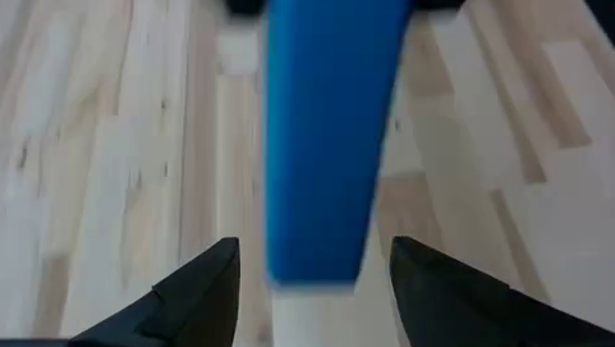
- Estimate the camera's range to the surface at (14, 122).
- Approx. 43.8 cm
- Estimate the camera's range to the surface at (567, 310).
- Approx. 28.7 cm
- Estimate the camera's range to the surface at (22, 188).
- Approx. 39.2 cm
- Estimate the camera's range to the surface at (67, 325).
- Approx. 31.8 cm
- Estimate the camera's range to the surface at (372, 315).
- Approx. 29.8 cm
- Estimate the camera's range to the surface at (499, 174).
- Approx. 34.2 cm
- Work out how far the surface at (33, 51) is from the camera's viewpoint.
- Approx. 49.5 cm
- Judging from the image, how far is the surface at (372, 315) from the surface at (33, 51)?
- Approx. 50.5 cm
